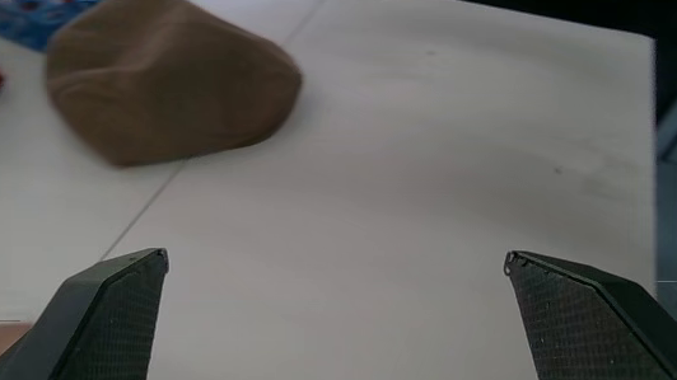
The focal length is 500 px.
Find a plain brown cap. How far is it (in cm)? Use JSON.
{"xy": [157, 80], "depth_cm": 42.2}
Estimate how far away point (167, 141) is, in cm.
43.4
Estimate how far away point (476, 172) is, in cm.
43.9
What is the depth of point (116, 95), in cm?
41.9
